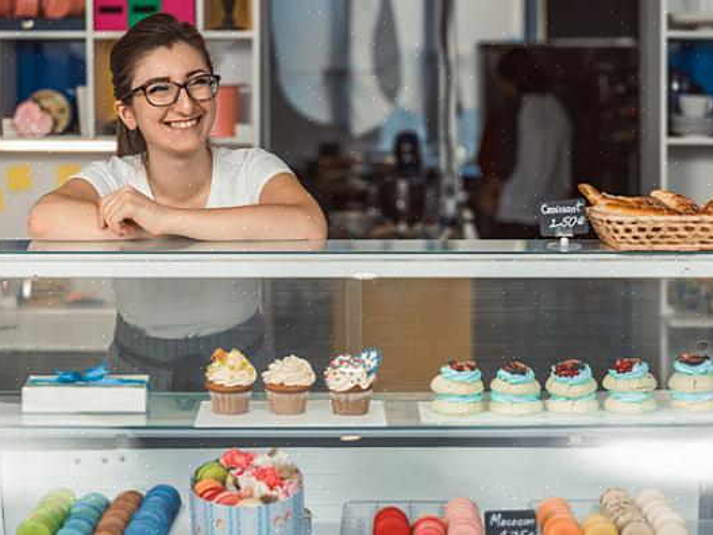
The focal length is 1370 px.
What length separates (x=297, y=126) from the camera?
7.80m

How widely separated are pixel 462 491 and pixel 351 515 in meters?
0.21

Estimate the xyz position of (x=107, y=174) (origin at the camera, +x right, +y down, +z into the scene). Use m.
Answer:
(-0.52, -0.19, 2.85)

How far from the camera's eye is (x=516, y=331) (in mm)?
2466

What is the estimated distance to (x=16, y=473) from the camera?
2.47 meters

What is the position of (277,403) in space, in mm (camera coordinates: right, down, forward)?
(-137, 236, 2379)

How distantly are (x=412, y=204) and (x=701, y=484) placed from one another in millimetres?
5209

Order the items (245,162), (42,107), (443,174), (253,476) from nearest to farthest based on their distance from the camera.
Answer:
(253,476), (245,162), (42,107), (443,174)

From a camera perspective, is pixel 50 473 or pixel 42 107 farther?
pixel 42 107

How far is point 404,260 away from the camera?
90.9 inches

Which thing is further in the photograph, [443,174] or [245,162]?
[443,174]

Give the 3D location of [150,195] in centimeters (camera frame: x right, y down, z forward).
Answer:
(-43, -15, 283)

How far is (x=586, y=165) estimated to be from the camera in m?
7.38

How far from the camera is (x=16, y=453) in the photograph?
2455 mm

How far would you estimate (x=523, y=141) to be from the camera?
732cm

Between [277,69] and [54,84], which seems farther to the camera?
[277,69]

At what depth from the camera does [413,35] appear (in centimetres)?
796

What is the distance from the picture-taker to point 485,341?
2.47 m

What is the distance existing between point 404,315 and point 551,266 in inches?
11.8

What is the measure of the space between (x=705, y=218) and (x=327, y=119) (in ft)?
18.4

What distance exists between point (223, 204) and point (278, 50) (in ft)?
16.9

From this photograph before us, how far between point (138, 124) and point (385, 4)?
5378mm

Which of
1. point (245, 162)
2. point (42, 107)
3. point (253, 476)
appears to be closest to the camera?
point (253, 476)
